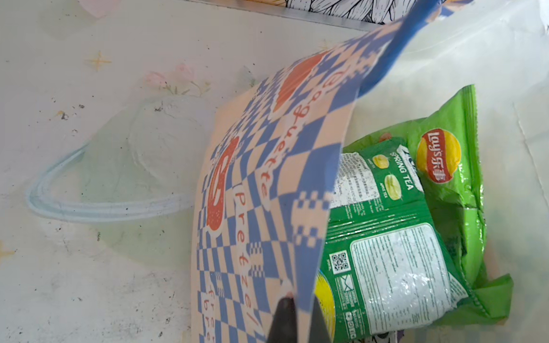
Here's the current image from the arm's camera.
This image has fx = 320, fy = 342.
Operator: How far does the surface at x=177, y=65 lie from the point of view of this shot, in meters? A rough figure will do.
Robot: 0.43
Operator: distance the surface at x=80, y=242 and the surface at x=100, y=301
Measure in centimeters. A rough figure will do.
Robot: 6
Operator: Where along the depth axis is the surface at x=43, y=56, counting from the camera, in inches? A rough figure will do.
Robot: 15
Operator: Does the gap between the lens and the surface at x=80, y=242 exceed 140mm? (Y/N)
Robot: Y
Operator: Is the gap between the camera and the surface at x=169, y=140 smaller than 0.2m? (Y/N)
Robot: N
